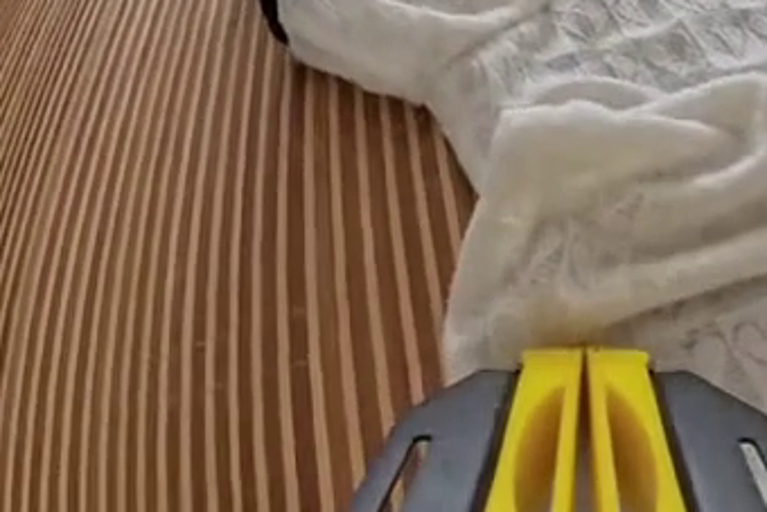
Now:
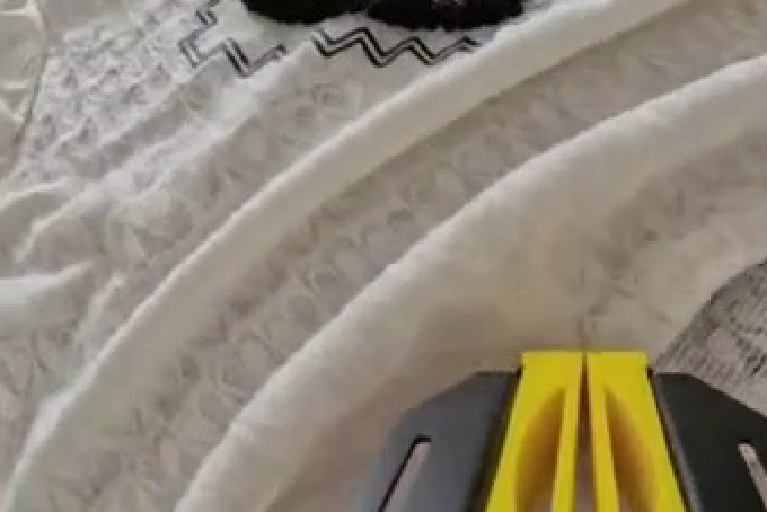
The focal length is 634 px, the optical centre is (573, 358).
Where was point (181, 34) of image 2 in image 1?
out of view
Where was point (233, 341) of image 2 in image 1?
out of view
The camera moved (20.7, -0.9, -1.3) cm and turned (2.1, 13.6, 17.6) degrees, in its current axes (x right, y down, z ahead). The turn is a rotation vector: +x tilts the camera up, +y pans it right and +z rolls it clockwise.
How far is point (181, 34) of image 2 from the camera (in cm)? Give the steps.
In image 1: out of view, so can't triangulate
Depth ≈ 29.9 cm
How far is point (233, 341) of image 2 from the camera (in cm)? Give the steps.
In image 1: out of view, so can't triangulate
Depth ≈ 22.1 cm
